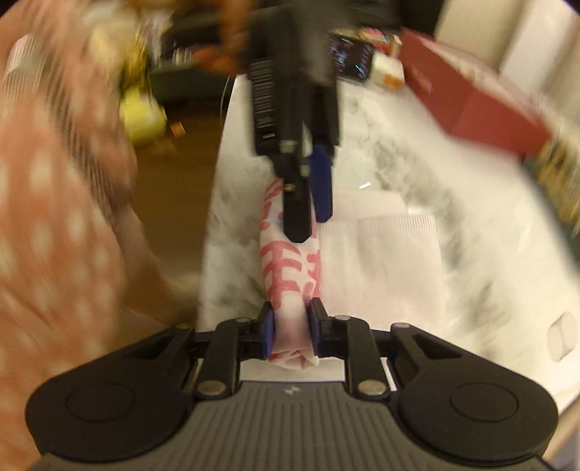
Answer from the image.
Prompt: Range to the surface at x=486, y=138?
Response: In camera coordinates, the surface at x=486, y=138 has a depth of 315mm.

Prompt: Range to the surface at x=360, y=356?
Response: In camera coordinates, the surface at x=360, y=356 has a depth of 71mm.

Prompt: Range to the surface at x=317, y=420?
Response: In camera coordinates, the surface at x=317, y=420 has a depth of 47mm.

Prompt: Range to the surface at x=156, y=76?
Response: In camera coordinates, the surface at x=156, y=76 has a depth of 1162mm.

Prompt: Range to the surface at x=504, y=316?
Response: In camera coordinates, the surface at x=504, y=316 has a depth of 198mm.

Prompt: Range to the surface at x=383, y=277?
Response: In camera coordinates, the surface at x=383, y=277 has a depth of 199mm.

